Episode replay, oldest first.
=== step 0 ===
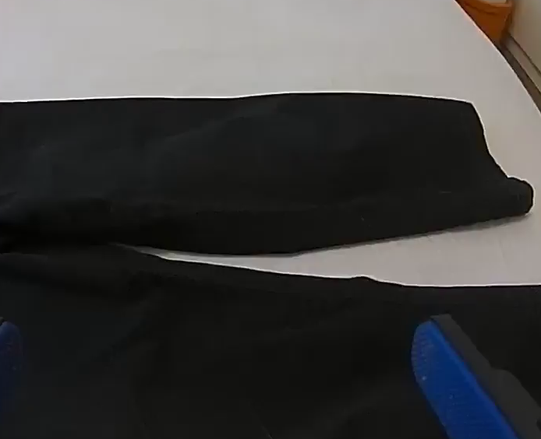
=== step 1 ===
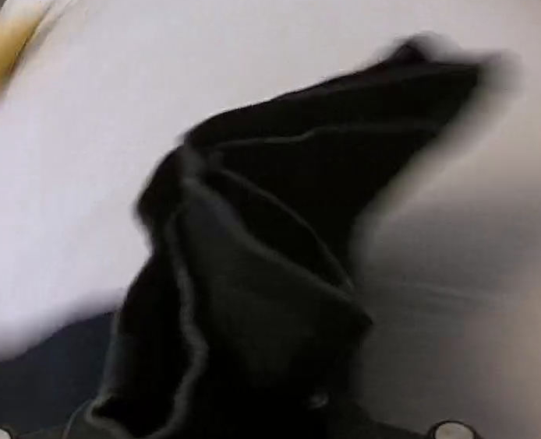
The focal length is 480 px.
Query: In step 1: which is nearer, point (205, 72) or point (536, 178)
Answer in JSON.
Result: {"result": "point (536, 178)"}
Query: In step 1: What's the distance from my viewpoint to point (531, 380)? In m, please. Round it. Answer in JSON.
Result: {"result_m": 0.18}
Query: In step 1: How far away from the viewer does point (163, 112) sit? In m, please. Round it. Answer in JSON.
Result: {"result_m": 0.48}
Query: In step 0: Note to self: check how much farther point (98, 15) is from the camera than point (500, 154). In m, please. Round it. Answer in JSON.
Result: {"result_m": 0.16}
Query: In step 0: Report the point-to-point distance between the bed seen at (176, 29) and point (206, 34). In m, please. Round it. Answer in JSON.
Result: {"result_m": 0.05}
